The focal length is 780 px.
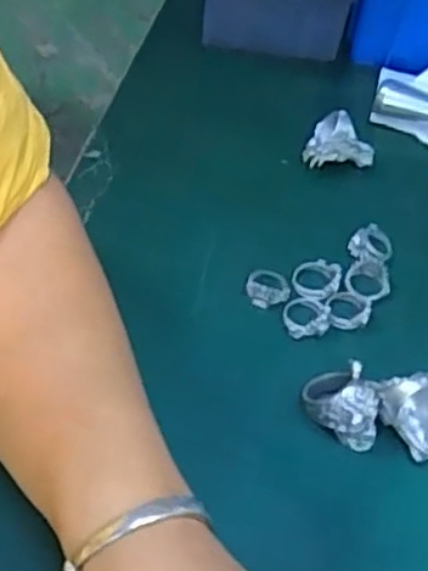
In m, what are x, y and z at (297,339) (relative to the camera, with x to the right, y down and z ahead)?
(0.040, 0.027, 0.387)

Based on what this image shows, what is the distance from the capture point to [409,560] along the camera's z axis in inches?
12.83

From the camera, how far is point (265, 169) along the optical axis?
1.518 feet

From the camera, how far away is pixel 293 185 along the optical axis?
45.7 centimetres

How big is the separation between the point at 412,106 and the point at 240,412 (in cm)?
23.0

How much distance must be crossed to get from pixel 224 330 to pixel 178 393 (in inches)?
1.60

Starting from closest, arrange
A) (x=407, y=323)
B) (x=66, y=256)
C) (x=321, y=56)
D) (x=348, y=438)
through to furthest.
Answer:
(x=66, y=256) < (x=348, y=438) < (x=407, y=323) < (x=321, y=56)

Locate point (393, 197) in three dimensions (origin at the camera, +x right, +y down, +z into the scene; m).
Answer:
(0.099, -0.048, 0.449)

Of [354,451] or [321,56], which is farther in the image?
[321,56]

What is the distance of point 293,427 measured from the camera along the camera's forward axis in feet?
1.193

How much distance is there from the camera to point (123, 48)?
5.863 ft

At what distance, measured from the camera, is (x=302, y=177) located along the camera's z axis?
0.462m

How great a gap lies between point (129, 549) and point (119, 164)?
267 mm

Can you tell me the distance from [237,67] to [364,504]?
1.005 feet

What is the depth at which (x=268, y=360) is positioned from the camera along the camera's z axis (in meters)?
0.385

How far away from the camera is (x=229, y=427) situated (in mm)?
367

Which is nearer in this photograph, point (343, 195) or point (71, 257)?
point (71, 257)

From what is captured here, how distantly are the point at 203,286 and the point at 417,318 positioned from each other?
10.7 cm

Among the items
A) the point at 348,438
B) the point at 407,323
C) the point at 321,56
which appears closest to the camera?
the point at 348,438

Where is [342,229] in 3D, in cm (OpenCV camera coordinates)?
(6.8, -3.0, 42.9)

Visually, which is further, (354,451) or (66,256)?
(354,451)

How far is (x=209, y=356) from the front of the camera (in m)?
0.388

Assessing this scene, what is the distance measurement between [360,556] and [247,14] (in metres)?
0.338
